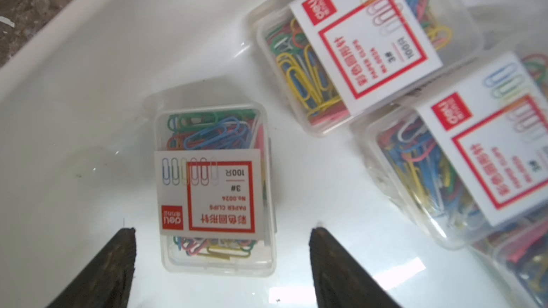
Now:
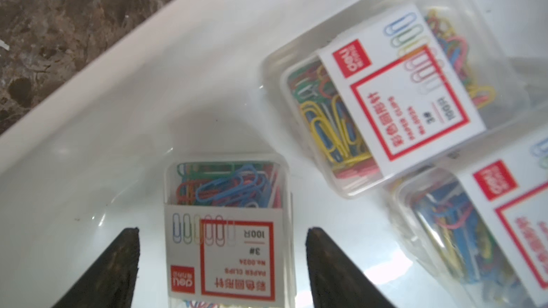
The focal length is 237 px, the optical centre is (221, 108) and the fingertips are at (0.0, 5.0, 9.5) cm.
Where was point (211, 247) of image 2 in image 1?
[197, 186]
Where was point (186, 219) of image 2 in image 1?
[174, 163]
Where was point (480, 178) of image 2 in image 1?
[438, 110]
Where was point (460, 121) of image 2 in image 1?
[418, 58]
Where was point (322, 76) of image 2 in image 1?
[296, 28]
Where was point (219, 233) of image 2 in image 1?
[204, 173]
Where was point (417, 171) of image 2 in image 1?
[384, 111]
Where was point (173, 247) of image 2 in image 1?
[163, 189]
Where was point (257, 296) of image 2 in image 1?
[239, 229]
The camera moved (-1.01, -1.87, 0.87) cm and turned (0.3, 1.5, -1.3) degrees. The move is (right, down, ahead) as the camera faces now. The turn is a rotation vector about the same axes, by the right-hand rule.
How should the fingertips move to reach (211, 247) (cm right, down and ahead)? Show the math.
Match in image 1: (197, 186)
Lens distortion: small
Without the rotation = (197, 186) rotated by (-0.3, -1.5, 1.3) degrees = (189, 187)
Disparity in y = 187 − 247 = -60 px
Pixels from centre = 187 − 108 = 79 px
Depth = (focal length × move down − pixels from centre × move ahead) ÷ disparity = (237 × (-1.87) − 79 × 0.87) ÷ (-60) = (-443.19 − 68.73) ÷ (-60) = -511.92 ÷ (-60) = 8.5 cm
Right of the camera ≈ -0.3 cm
Down from the camera ≈ 4.7 cm
From the fingertips = (right, down, depth) − fingertips = (-0.3, 4.7, 8.5) − (0.0, 5.0, 9.5) = (-0.3, -0.3, -1.0) cm
Between the fingers? yes
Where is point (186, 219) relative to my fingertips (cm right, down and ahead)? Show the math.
Match in image 1: (174, 163)
Lens distortion: small
Without the rotation = (174, 163) rotated by (-0.3, -1.5, 1.3) degrees = (166, 163)
Disparity in y = 163 − 219 = -56 px
Pixels from centre = 163 − 108 = 55 px
Depth = (focal length × move down − pixels from centre × move ahead) ÷ disparity = (237 × (-1.87) − 55 × 0.87) ÷ (-56) = (-443.19 − 47.85) ÷ (-56) = -491.04 ÷ (-56) = 8.8 cm
Right of the camera ≈ -1.3 cm
Down from the camera ≈ 3.9 cm
From the fingertips = (right, down, depth) − fingertips = (-1.3, 3.9, 8.8) − (0.0, 5.0, 9.5) = (-1.3, -1.1, -0.7) cm
Between the fingers? maybe
